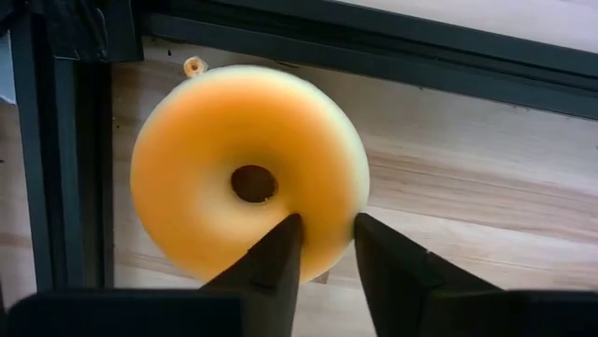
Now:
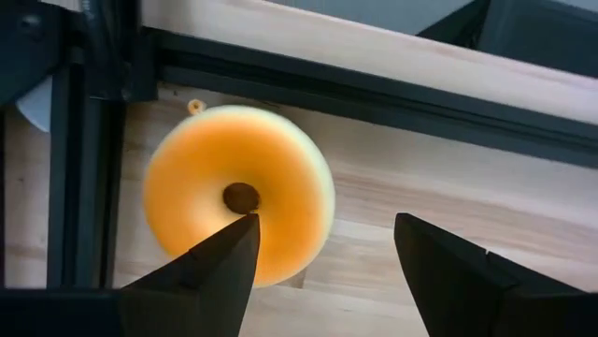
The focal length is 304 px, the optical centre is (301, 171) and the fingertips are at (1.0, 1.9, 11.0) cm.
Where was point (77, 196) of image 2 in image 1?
[58, 182]
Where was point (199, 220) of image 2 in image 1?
[204, 211]
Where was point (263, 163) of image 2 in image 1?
[280, 140]
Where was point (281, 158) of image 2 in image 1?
[302, 133]
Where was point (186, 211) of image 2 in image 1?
[188, 201]
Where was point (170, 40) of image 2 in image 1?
out of view
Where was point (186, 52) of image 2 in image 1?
out of view
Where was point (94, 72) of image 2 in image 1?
[58, 25]
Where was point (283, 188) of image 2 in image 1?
[305, 171]
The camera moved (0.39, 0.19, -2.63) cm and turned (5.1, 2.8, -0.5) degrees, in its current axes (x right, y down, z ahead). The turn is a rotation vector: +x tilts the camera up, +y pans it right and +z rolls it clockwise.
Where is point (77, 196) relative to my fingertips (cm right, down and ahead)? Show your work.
Match in image 1: (58, 182)
Lens distortion: small
Corrected for the turn = (58, 182) rotated by (-5.1, -2.8, 0.5) degrees = (31, 208)
Parallax in x = 31 − 77 = -46 px
Pixels from centre = 31 − 301 = -270 px
Depth = (focal length × move right − pixels from centre × move ahead) ÷ parallax = (304 × 0.39 − (-270) × (-2.63)) ÷ (-46) = (118.56 − 710.1) ÷ (-46) = -591.54 ÷ (-46) = 12.9 cm
Right of the camera ≈ -9.7 cm
Down from the camera ≈ 1.1 cm
From the fingertips = (right, down, depth) − fingertips = (-9.7, 1.1, 12.9) − (1.0, 1.9, 11.0) = (-10.7, -0.8, 1.9) cm
Between the fingers? no
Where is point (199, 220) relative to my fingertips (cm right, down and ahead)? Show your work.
Match in image 1: (204, 211)
Lens distortion: small
Corrected for the turn = (204, 211) rotated by (-5.1, -2.8, 0.5) degrees = (185, 239)
Parallax in y = 239 − 220 = 19 px
Pixels from centre = 239 − 171 = 68 px
Depth = (focal length × move down − pixels from centre × move ahead) ÷ parallax = (304 × 0.19 − 68 × (-2.63)) ÷ 19 = (57.76 − (-178.84)) ÷ 19 = 236.6 ÷ 19 = 12.5 cm
Right of the camera = (x − centre x) × depth ÷ focal length = (199 − 301) × 12.5 ÷ 304 = -4.2 cm
Down from the camera = (y − centre y) × depth ÷ focal length = (220 − 171) × 12.5 ÷ 304 = 2.0 cm
From the fingertips = (right, down, depth) − fingertips = (-4.2, 2.0, 12.5) − (1.0, 1.9, 11.0) = (-5.2, 0.1, 1.5) cm
Between the fingers? no
